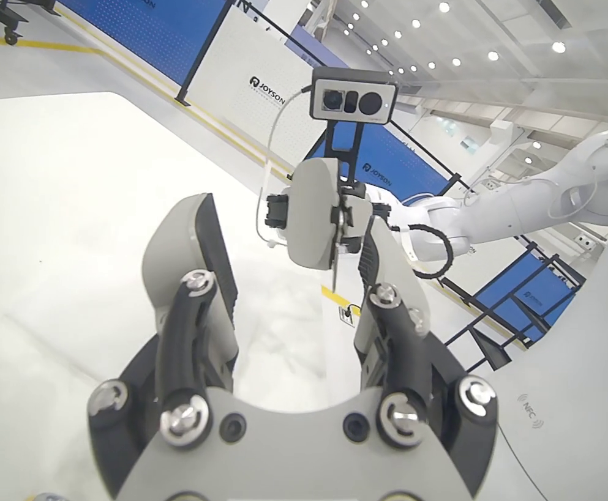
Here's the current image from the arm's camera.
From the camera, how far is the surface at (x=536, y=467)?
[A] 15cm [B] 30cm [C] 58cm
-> [B] 30cm
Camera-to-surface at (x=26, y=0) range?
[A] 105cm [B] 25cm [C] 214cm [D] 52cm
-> [C] 214cm
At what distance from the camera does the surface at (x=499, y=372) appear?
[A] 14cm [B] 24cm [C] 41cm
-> [C] 41cm
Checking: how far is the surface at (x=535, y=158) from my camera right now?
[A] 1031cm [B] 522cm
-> [B] 522cm
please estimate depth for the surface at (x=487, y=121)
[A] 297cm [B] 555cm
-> [B] 555cm
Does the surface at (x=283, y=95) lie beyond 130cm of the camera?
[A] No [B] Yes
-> [B] Yes
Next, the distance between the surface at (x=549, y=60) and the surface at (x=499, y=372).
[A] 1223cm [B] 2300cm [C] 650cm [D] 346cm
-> [C] 650cm
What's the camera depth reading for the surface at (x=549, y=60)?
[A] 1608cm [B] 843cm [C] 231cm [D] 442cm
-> [D] 442cm
